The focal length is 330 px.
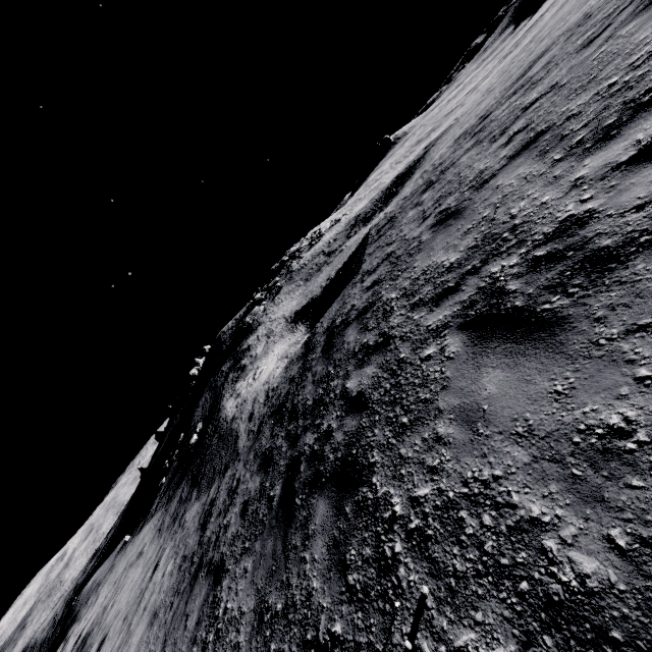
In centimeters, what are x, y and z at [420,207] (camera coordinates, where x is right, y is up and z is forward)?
(268, 337, 926)

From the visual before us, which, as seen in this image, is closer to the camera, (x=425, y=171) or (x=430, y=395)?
(x=430, y=395)

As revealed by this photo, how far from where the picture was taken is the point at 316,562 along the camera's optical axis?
3480mm

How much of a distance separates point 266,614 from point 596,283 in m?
4.76

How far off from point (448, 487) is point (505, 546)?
608mm

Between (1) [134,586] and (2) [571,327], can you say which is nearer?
(2) [571,327]

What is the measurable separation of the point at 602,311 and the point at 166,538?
16.7 m

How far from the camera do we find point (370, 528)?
3014 mm

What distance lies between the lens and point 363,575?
2760 millimetres

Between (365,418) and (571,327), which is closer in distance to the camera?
(571,327)

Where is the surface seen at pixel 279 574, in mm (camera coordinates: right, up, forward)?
(-575, -3079, 4047)

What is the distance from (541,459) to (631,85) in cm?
463

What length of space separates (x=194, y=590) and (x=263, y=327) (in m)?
23.6

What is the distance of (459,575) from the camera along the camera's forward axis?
79.5 inches

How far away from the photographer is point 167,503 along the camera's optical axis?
20516 millimetres

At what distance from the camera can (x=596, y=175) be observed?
3.25 metres

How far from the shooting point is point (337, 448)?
457cm

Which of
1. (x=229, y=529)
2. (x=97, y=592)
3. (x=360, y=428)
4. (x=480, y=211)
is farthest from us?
(x=97, y=592)

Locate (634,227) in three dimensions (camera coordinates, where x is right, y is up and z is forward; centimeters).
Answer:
(231, 74, 245)

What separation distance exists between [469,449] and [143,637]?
10.2m

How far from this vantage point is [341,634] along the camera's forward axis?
2.61 meters

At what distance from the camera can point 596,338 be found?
213 centimetres

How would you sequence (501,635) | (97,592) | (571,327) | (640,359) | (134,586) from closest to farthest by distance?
(501,635), (640,359), (571,327), (134,586), (97,592)
